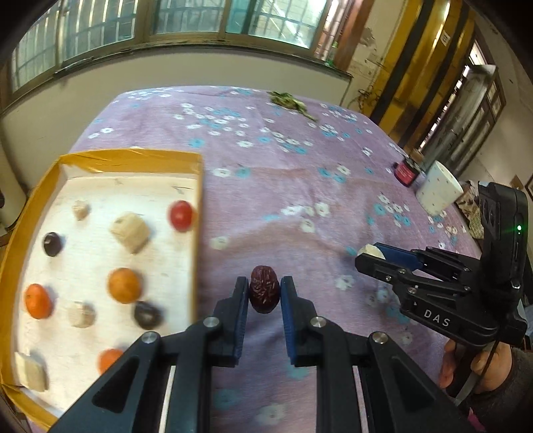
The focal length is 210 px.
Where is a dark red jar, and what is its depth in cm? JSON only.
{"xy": [406, 173], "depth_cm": 37.7}
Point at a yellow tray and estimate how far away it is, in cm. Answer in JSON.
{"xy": [133, 154], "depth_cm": 20.6}
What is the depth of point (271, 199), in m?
0.261
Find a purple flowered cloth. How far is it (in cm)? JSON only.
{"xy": [300, 186], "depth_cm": 28.6}
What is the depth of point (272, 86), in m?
1.041
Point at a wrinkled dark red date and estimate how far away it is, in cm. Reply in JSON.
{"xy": [264, 288], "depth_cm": 11.3}
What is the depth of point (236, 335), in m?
0.073
